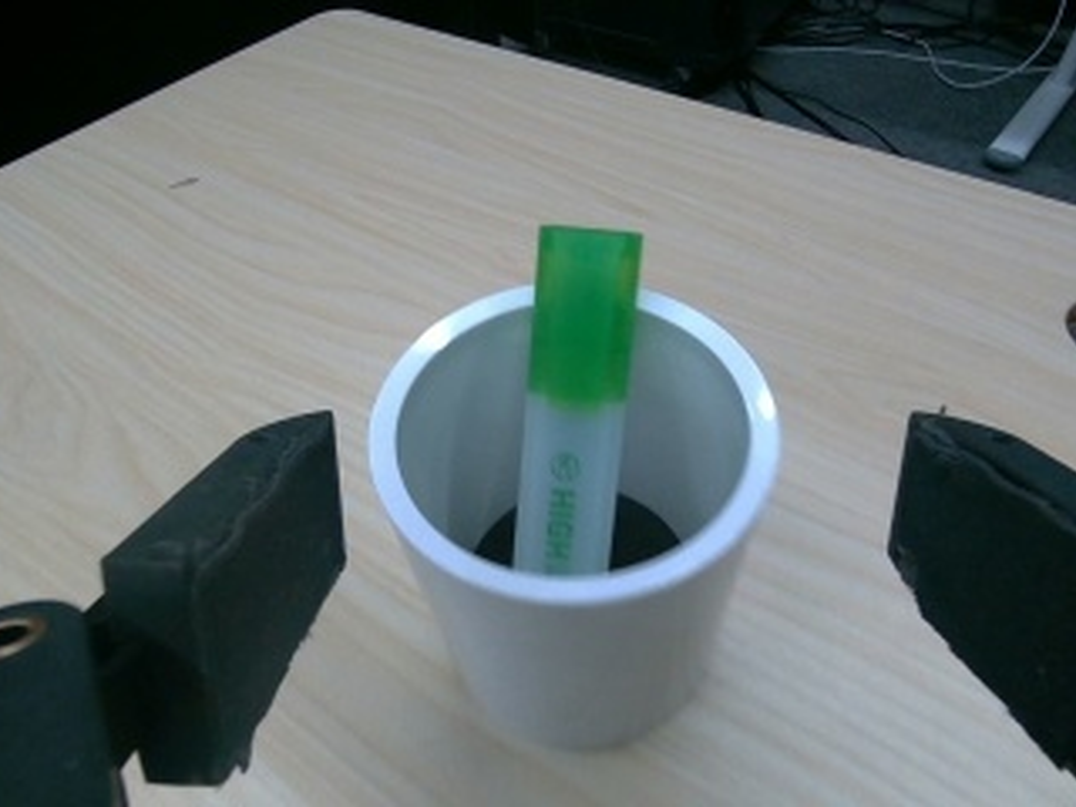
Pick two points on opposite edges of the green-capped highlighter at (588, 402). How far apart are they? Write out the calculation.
Real size ≈ 2.3 cm
Opposite edges: (529, 397), (626, 406)
Apparent size = sqrt((626 - 529)^2 + (406 - 397)^2) = 97 px
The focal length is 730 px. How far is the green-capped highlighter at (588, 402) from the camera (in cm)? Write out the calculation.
Distance = focal length * real size / apparent size = 730 * 2.3 / 97 = 17.3 cm
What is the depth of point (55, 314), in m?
0.33
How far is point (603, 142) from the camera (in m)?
0.41
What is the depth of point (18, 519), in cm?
26.1
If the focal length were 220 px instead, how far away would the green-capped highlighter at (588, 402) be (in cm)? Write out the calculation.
Distance = focal length * real size / apparent size = 220 * 2.3 / 97 = 5.2 cm
